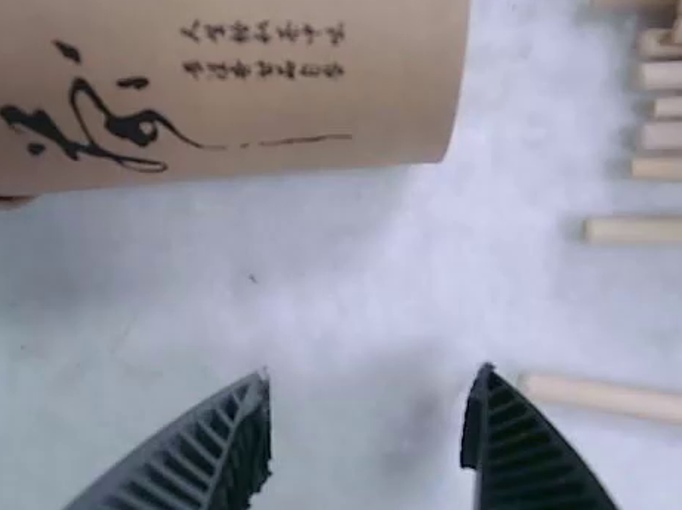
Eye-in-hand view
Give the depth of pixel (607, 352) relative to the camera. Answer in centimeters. Approx. 14.7 cm.
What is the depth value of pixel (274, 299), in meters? Approx. 0.161 m.
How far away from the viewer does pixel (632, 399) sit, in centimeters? Approx. 14.3 cm.
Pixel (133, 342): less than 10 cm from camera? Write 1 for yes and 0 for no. 0
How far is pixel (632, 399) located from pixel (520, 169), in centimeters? Approx. 5.5 cm.
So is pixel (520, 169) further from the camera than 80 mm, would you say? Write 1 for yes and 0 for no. 1
